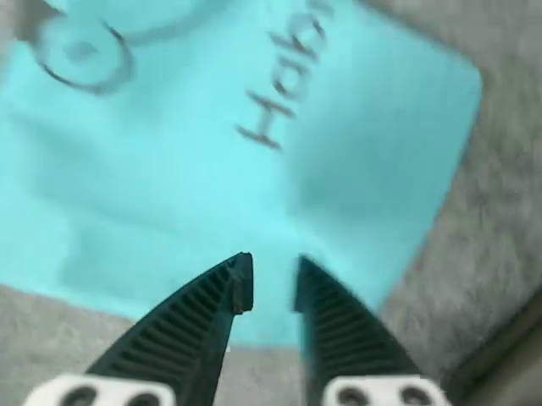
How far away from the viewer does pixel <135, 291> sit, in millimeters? 198 millimeters
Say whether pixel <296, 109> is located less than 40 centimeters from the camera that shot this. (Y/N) Y
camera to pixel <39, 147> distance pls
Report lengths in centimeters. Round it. 17 centimeters
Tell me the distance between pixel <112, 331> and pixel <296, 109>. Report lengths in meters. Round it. 0.15 meters
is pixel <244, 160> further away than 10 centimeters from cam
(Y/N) Y
